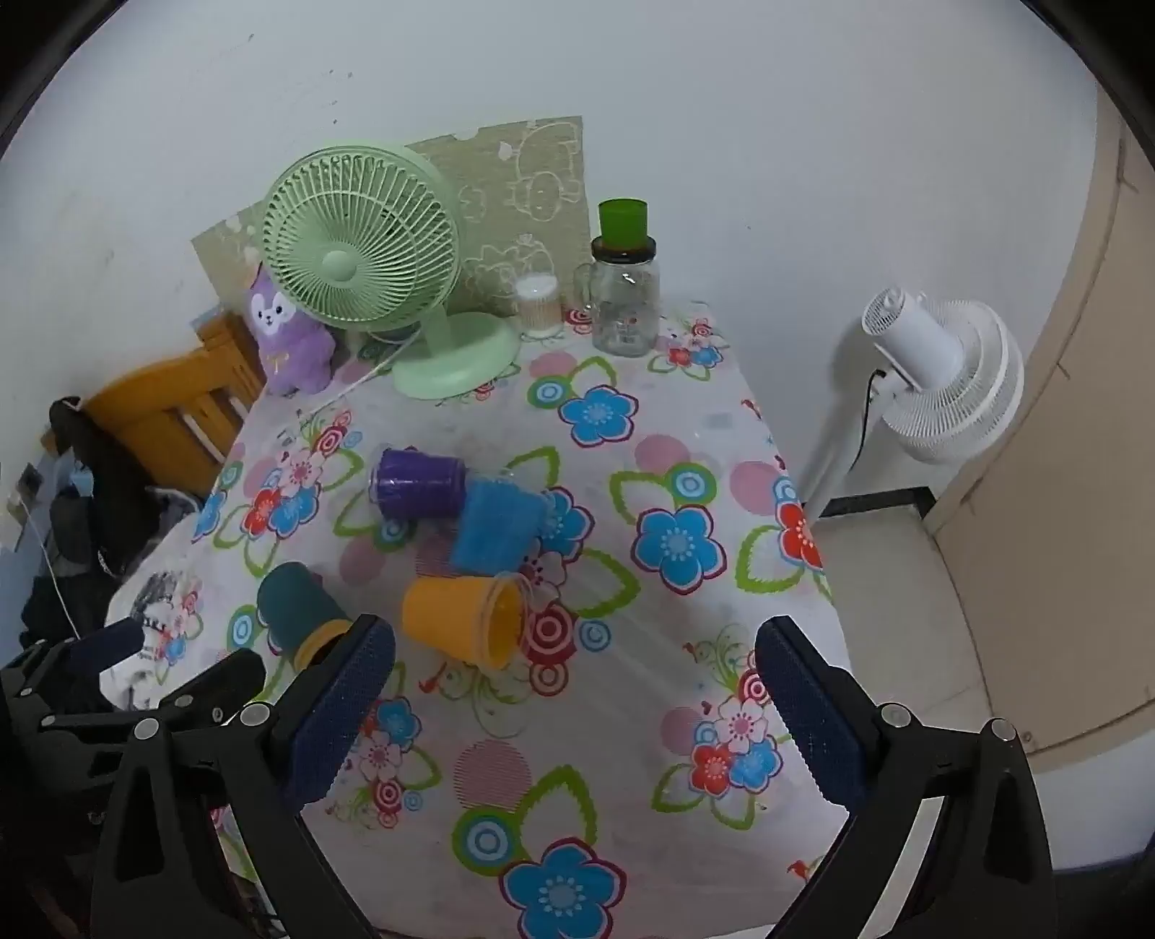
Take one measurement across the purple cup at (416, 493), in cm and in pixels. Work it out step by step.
True span ≈ 6.0 cm
Opposite edges: (415, 518), (420, 451)
Span in the image = √((420 - 415)² + (518 - 451)²) = 67 px
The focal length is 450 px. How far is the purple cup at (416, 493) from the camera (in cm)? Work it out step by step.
Depth = focal length · true span / span in the image = 450 · 6.0 / 67 = 40.3 cm
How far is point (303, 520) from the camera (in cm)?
42.6
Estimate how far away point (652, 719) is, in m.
0.287
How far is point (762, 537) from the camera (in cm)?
36.6
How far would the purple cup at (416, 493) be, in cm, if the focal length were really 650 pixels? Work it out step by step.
Depth = focal length · true span / span in the image = 650 · 6.0 / 67 = 58.2 cm
